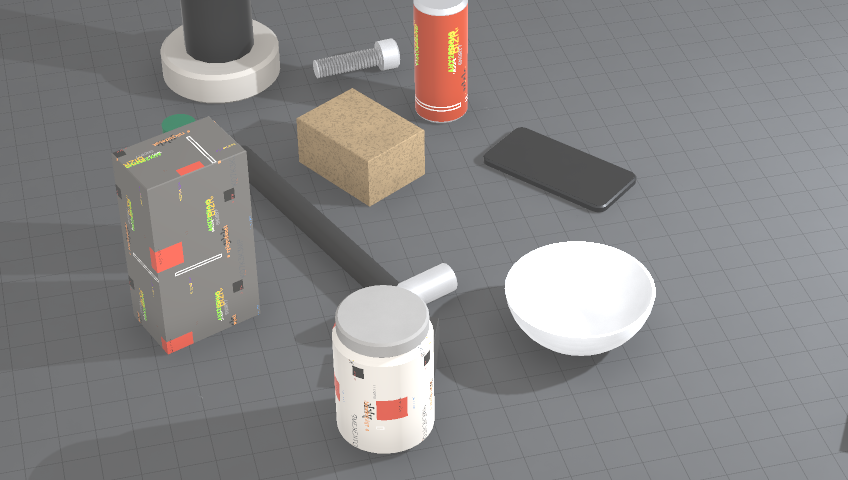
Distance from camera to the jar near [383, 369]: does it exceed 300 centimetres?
no
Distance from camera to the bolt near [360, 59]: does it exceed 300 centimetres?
no
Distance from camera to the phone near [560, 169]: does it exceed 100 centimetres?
yes
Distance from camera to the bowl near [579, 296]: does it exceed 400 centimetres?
no
